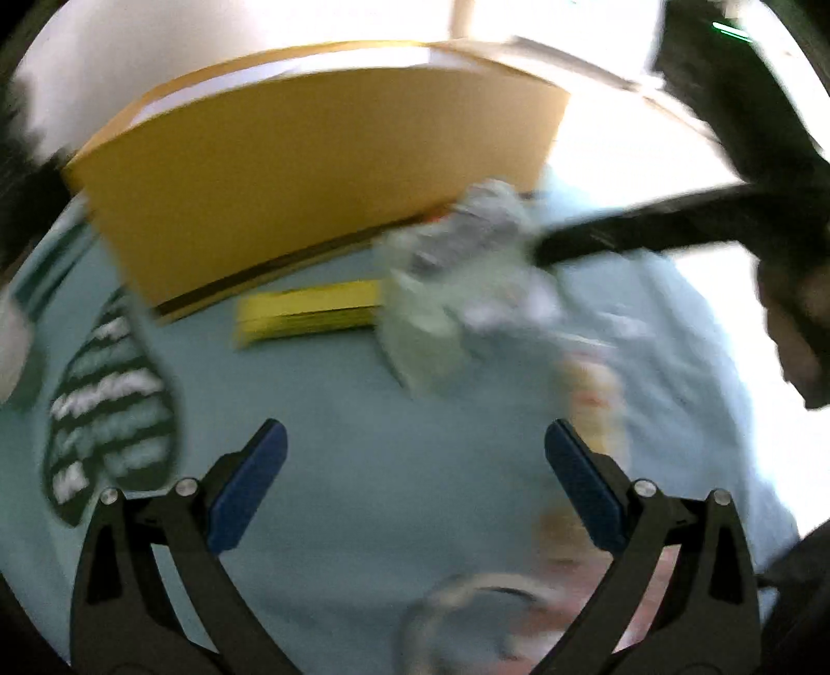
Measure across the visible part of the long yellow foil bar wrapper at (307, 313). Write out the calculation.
Real size ≈ 2.3 cm
Opposite edges: (303, 288), (310, 332)
Size in pixels = √((310 − 303)² + (332 − 288)²) = 45 px
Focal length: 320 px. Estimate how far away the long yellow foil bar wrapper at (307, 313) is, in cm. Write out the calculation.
Distance from the camera = focal length × real size ÷ size in pixels = 320 × 2.3 ÷ 45 = 16.4 cm
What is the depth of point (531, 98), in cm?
15.3
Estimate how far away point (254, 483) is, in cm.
8.0
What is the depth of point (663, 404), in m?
0.16
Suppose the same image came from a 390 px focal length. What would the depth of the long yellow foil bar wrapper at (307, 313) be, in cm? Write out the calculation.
Distance from the camera = focal length × real size ÷ size in pixels = 390 × 2.3 ÷ 45 = 19.9 cm
